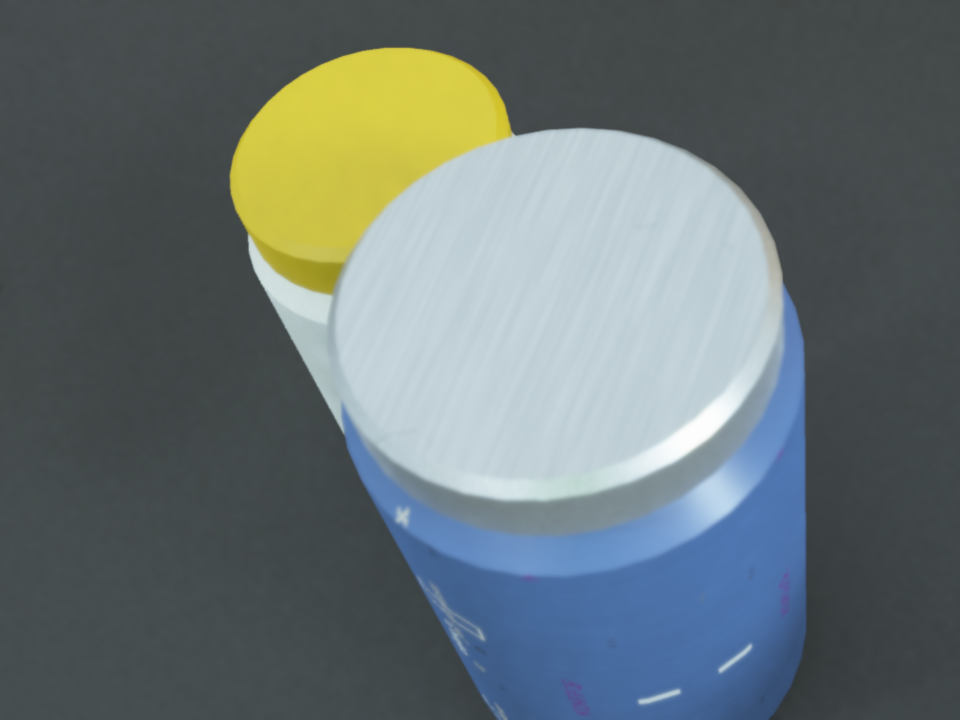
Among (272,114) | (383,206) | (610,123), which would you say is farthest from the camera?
(610,123)

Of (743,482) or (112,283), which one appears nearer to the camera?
(743,482)

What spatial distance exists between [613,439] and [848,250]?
0.609 ft

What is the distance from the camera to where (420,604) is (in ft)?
1.032

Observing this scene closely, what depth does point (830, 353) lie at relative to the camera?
33.1 cm

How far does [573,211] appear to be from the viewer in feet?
0.683

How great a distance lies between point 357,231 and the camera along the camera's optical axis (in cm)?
25.3

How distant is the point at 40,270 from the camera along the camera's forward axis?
40.3cm

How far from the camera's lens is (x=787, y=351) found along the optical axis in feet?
0.678

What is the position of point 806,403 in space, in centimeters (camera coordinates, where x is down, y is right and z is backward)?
(1.1, 8.0, -32.4)

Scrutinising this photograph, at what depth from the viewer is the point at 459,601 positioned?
21.9cm

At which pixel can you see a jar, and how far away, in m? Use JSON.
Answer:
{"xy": [586, 425], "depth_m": 0.186}

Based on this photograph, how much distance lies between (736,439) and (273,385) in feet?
0.634

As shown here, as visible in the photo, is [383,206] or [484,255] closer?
[484,255]

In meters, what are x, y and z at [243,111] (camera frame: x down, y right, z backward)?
(-0.079, -0.076, -0.425)

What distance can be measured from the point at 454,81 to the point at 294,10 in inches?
7.75

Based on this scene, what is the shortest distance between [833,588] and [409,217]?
0.142 m

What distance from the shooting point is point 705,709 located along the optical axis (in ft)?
0.819
